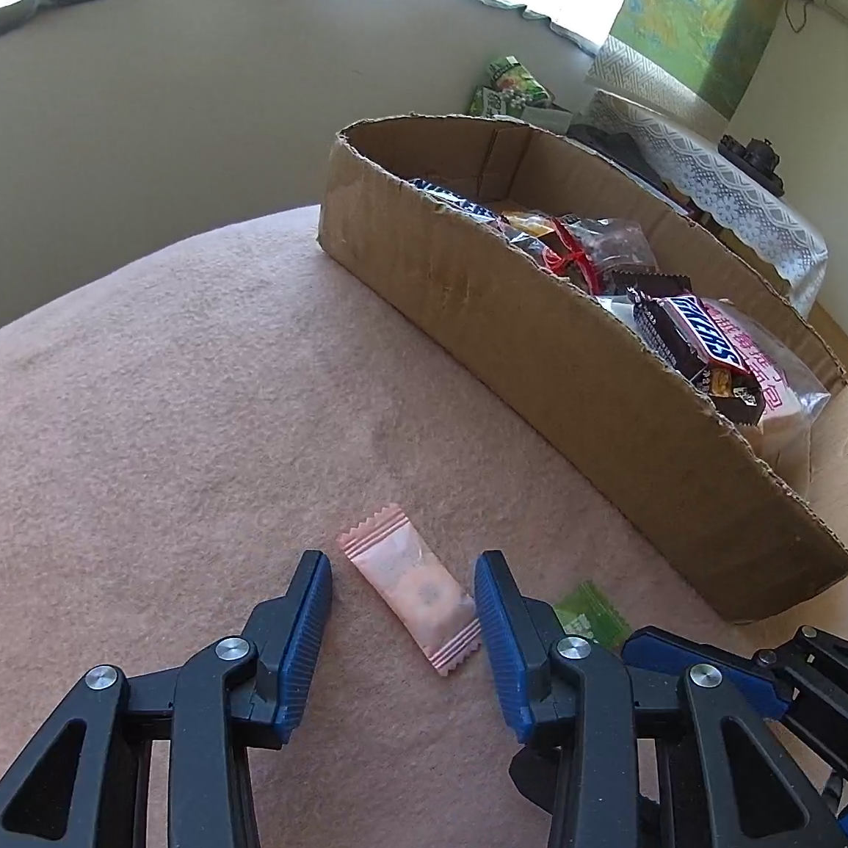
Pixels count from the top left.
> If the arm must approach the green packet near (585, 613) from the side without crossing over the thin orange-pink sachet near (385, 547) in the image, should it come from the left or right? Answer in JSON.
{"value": "right"}
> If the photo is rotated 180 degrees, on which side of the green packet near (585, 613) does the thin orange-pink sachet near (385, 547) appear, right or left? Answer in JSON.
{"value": "right"}
